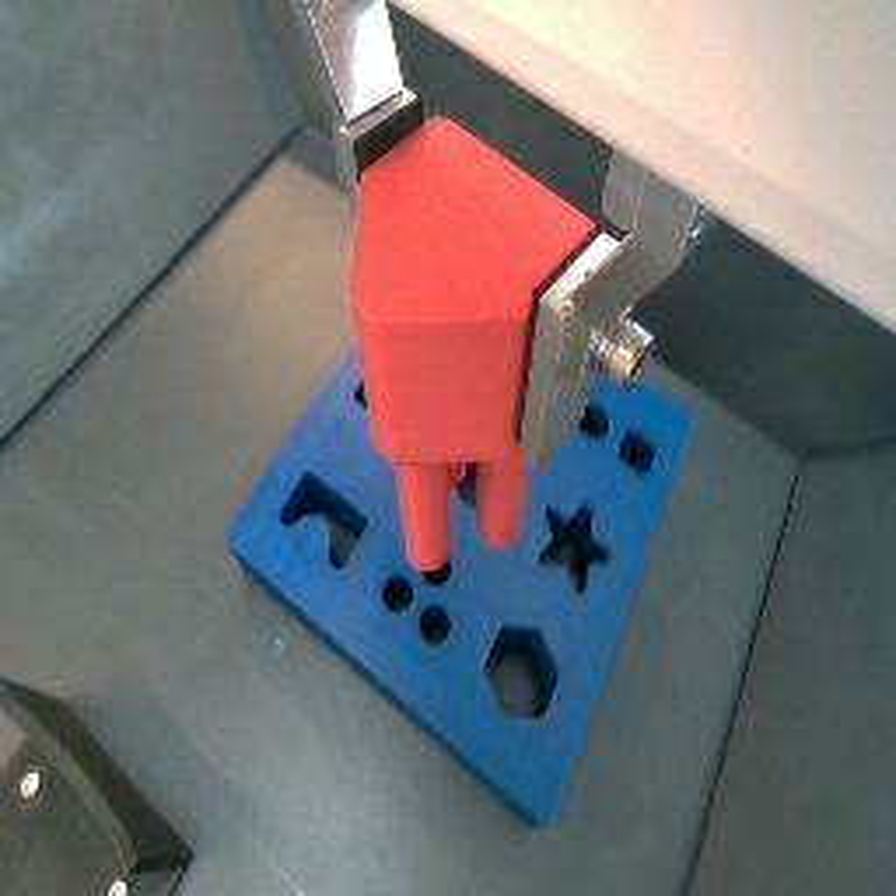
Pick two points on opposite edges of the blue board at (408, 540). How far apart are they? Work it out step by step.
Actual size ~ 23.8 cm
Opposite edges: (256, 487), (623, 615)
Apparent size = sqrt((623 - 256)**2 + (615 - 487)**2) = 389 px
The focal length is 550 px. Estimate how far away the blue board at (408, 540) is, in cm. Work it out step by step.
Depth = focal length * actual size / apparent size = 550 * 23.8 / 389 = 33.7 cm
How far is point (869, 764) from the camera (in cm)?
29.4
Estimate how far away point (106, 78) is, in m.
0.443
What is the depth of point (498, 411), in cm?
12.6
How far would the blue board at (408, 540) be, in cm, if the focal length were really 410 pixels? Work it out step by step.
Depth = focal length * actual size / apparent size = 410 * 23.8 / 389 = 25.1 cm
